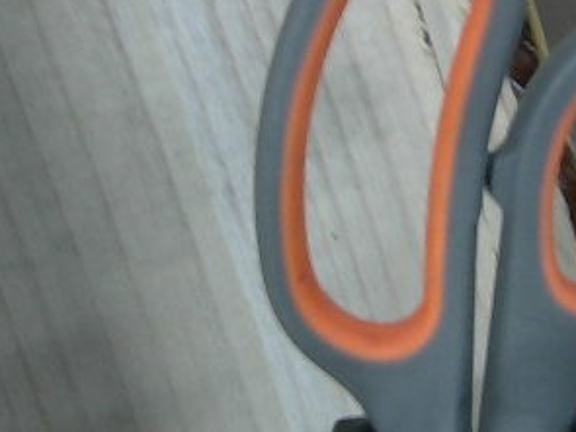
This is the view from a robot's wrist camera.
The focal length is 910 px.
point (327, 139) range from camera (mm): 272
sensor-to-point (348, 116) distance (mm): 270
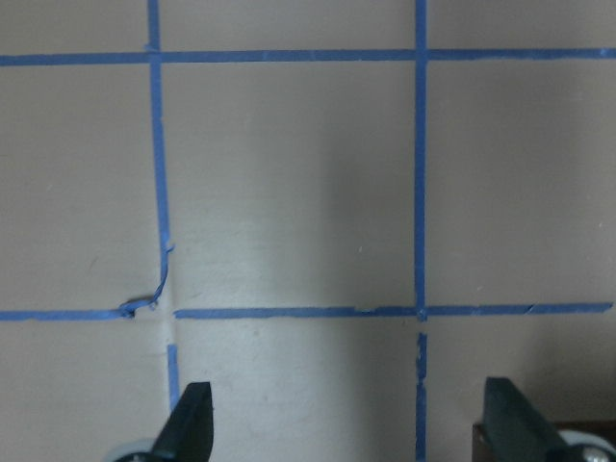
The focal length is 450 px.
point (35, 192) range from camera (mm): 415
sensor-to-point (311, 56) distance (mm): 404
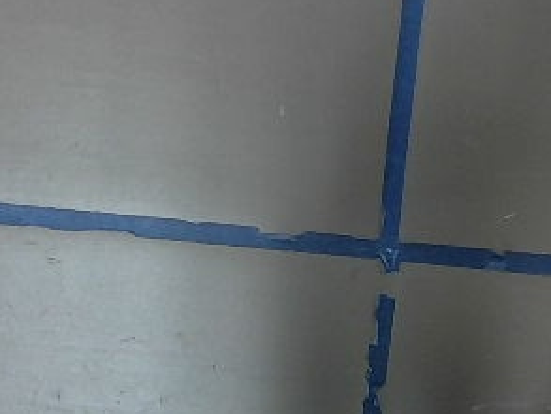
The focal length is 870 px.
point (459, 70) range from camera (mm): 406
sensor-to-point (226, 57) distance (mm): 405
